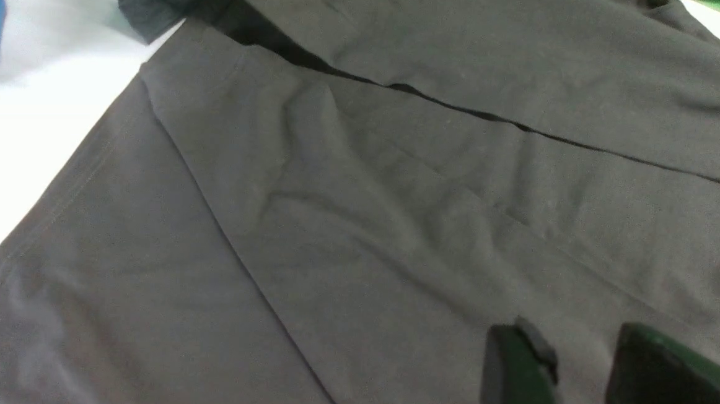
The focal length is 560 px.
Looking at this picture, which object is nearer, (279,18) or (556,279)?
(556,279)

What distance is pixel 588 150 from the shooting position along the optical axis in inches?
15.89

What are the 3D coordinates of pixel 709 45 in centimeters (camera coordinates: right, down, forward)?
(27.3, -12.2, 44.9)

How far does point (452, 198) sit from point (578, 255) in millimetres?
88

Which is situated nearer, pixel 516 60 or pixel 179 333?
pixel 179 333

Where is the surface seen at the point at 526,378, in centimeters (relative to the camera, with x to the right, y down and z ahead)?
(2.8, 3.0, 9.5)

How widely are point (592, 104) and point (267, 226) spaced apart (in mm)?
254

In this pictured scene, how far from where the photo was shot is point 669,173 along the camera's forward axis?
0.392 m

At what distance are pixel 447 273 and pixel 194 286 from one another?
0.163m

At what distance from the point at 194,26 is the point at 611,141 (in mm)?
343

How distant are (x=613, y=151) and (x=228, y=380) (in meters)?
0.302

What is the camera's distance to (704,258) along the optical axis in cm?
36.0

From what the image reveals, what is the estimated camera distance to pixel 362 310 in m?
0.348

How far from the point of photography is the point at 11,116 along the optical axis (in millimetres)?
437

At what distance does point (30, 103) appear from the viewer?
442 millimetres

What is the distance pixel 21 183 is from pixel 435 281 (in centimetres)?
30.4

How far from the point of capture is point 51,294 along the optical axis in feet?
1.187

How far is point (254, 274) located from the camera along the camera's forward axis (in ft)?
1.186

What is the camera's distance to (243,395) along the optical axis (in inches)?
12.84

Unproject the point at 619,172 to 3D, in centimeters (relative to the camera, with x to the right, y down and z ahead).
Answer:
(17.9, -2.0, 39.4)

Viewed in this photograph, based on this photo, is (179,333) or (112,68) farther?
(112,68)
